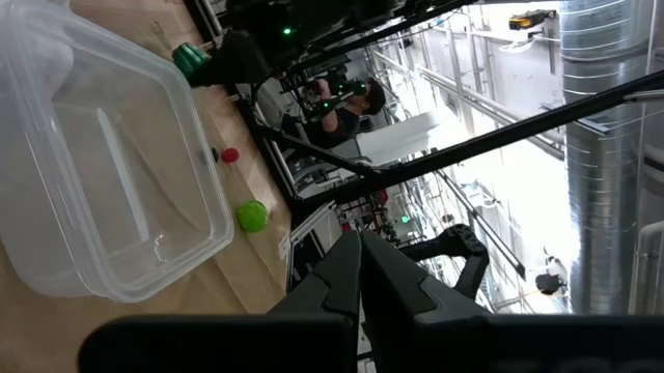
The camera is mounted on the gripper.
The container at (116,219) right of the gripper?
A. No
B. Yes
A
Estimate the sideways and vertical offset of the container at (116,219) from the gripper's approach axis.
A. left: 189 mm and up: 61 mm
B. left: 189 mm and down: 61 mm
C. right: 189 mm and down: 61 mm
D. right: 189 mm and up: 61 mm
B
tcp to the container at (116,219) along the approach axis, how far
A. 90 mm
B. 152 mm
B
